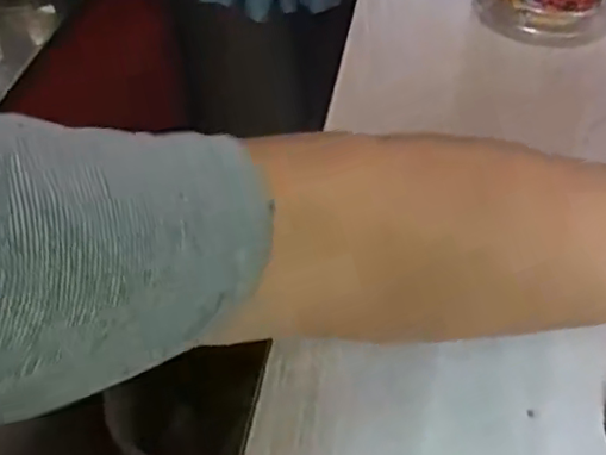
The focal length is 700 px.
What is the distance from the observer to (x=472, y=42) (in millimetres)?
586

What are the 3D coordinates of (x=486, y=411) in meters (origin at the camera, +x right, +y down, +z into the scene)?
(0.098, 0.097, 0.379)

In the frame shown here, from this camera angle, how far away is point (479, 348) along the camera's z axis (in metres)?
0.39

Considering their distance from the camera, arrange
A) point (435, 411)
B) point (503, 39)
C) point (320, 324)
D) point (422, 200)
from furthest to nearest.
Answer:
point (503, 39), point (435, 411), point (320, 324), point (422, 200)

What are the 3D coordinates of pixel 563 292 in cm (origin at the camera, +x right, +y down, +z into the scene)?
(10.0, 2.5, 26.9)

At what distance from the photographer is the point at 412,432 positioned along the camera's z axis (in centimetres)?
37.2

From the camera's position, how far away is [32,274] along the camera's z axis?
0.21 metres

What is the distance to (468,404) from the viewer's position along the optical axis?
379mm

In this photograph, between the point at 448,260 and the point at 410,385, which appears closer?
the point at 448,260

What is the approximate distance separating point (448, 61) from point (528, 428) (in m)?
0.33

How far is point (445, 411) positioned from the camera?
14.83 inches

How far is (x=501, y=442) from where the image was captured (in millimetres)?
372

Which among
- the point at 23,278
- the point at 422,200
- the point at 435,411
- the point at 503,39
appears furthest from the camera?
the point at 503,39

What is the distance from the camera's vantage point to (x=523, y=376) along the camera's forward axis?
0.39 meters

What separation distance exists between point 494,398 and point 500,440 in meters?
0.02

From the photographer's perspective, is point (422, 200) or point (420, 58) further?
point (420, 58)

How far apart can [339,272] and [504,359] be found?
166mm

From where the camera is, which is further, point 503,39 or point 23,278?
point 503,39

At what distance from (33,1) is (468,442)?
56.8cm

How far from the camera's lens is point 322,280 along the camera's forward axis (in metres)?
0.27

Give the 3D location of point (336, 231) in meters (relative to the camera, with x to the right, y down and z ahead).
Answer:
(0.013, 0.001, 0.265)

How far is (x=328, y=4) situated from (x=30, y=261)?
59.8cm

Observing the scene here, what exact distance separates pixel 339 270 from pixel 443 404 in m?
0.14
